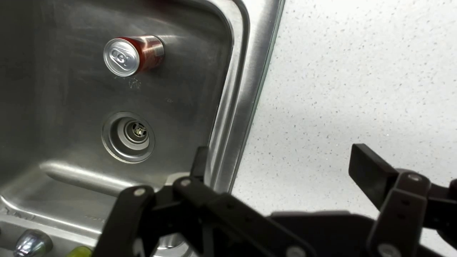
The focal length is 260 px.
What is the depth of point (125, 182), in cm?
55.0
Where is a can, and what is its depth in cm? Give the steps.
Pixel: (134, 54)
Edges: (133, 36), (134, 73)
Span in pixels = √((134 - 133)² + (73 - 36)²) = 37 px
Real span ≈ 5.6 cm
Distance = focal length · real span / span in pixels = 260 · 5.6 / 37 = 39.4 cm
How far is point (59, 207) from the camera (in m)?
0.484
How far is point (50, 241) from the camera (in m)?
0.461
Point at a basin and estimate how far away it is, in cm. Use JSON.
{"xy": [69, 167], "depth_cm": 54.8}
